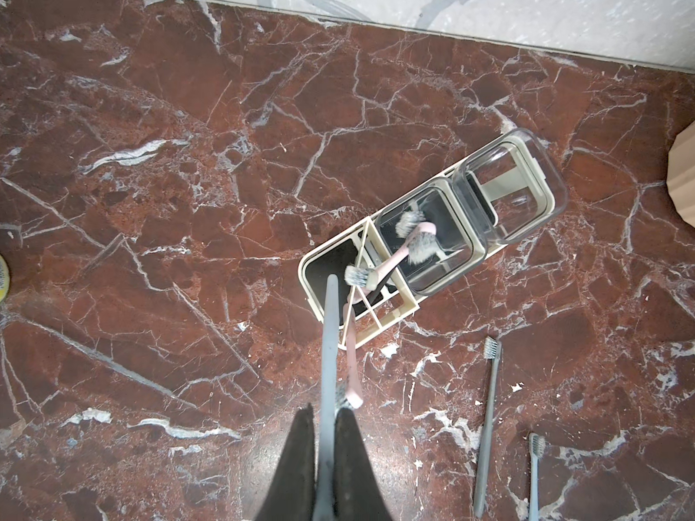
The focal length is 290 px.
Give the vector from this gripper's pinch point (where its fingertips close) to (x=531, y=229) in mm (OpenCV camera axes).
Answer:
(171, -77, 181)

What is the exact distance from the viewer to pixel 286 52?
35.1 centimetres

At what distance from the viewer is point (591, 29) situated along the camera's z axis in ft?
1.259

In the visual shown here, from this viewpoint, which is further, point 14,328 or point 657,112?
point 657,112

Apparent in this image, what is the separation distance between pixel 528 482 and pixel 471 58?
1.592 ft

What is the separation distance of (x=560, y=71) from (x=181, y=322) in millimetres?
549

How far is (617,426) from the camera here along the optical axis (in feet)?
1.240

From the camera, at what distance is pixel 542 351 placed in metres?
0.372

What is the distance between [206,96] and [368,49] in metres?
0.206

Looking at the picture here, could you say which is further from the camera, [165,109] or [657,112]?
[657,112]

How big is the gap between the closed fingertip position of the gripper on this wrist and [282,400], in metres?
0.265

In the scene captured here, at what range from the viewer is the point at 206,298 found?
32.5 centimetres

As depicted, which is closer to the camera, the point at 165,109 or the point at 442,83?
the point at 165,109

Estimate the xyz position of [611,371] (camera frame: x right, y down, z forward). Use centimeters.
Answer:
(31.8, 12.6, 38.1)

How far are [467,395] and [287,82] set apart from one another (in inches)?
16.20

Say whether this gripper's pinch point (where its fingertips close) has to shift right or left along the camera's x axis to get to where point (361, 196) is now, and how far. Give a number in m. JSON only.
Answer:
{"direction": "right", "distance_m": 0.022}

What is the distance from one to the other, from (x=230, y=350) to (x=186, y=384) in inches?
2.38

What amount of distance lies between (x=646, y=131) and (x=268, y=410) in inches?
22.49

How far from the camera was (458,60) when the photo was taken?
1.237 ft

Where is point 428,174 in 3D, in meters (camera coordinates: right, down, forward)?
(0.098, -0.099, 0.365)

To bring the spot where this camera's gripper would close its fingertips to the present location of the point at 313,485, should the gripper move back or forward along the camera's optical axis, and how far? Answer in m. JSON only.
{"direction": "back", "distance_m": 0.025}

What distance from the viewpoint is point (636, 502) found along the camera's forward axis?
0.376m

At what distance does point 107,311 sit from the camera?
1.021ft

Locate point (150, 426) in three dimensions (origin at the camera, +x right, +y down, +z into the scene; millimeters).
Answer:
(-222, 174, 311)

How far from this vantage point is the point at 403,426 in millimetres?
346
